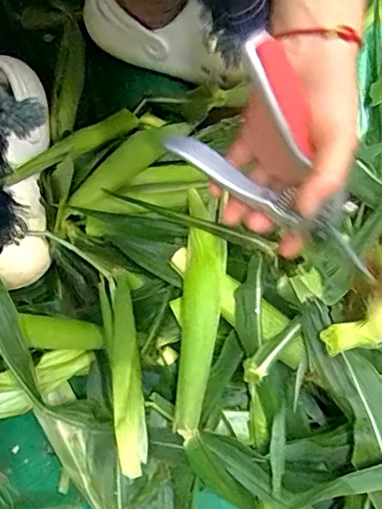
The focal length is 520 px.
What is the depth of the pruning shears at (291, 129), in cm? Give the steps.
Edges: (257, 32), (372, 278)
Real size across the view ~ 17.9 cm
Apparent size = sqrt((372 - 257)**2 + (278 - 32)**2) = 272 px
Distance from the camera = focal length * real size / apparent size = 520 * 17.9 / 272 = 34.2 cm
